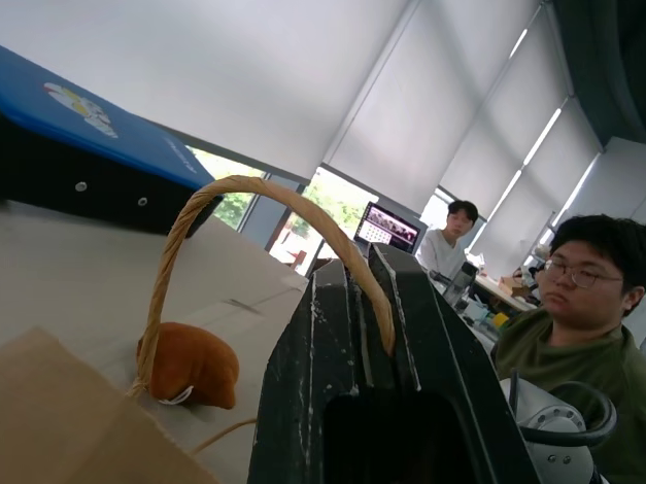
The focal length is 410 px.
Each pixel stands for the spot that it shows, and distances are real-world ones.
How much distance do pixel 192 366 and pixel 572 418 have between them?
0.920 feet

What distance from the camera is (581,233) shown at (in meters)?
0.871

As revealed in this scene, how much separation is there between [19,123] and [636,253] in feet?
3.464

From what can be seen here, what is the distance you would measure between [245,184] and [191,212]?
0.078ft

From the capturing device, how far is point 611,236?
0.847 m

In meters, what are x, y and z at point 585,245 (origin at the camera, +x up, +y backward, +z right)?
(-0.008, -0.862, 0.561)

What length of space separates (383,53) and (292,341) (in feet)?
6.075

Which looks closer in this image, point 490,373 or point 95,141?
point 490,373

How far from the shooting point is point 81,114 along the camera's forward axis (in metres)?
0.499

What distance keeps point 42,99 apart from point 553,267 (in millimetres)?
962

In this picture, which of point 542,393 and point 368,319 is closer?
point 368,319

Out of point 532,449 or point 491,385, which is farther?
point 532,449

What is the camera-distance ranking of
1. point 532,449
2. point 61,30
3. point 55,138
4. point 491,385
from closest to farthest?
point 491,385 → point 532,449 → point 55,138 → point 61,30

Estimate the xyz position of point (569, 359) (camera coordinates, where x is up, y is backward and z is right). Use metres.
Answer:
(-0.259, -0.885, 0.540)

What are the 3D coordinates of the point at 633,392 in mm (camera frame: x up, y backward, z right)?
(-298, -794, 611)

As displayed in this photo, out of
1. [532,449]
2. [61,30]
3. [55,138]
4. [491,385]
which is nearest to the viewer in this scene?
[491,385]

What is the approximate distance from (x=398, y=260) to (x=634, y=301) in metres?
1.021

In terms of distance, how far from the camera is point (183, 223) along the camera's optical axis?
4.23 inches

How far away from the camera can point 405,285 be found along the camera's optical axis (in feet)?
0.232

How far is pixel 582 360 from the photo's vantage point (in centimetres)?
87.3

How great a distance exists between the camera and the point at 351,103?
174.9 centimetres

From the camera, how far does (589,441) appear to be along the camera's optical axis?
248 millimetres

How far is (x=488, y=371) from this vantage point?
0.059m
